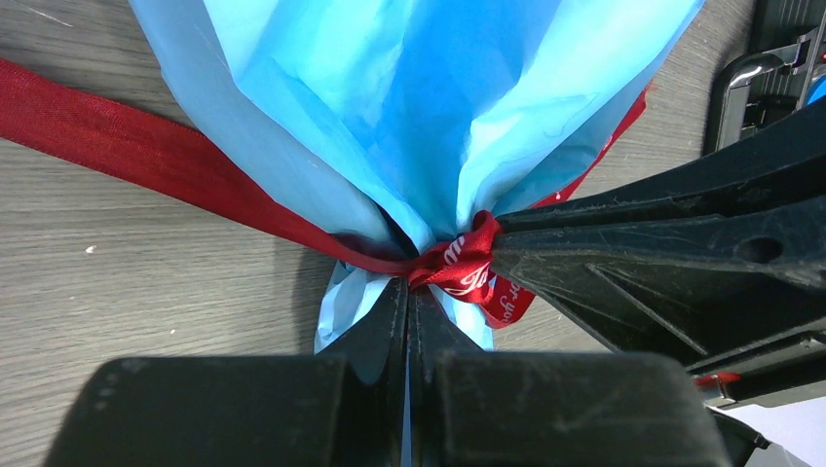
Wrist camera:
(1) In the frame, is the red ribbon at <70, 124> to the right or to the left of the knot at <451, 267>?
Solution: left
(2) If the robot picked up the knot at <451, 267>, which way would it have to carry it in the image to reach the red ribbon at <70, 124>, down or up?
Solution: up
